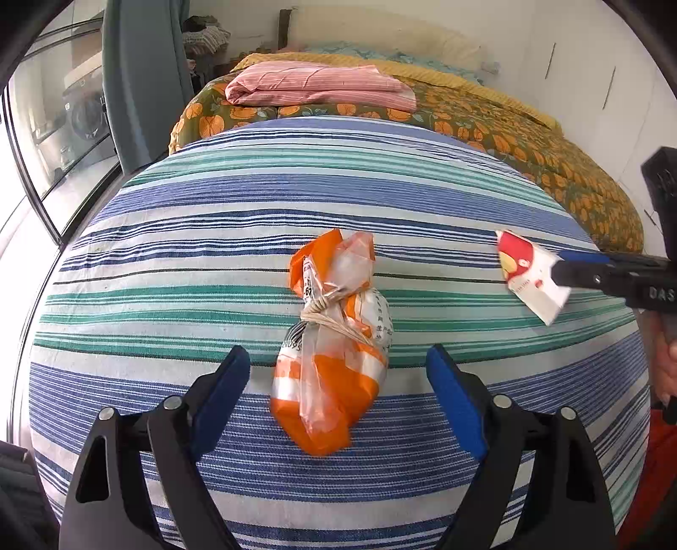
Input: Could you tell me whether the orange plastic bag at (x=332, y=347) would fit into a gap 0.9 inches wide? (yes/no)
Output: No
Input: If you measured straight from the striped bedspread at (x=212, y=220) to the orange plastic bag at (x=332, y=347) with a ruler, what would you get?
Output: 5.8 inches
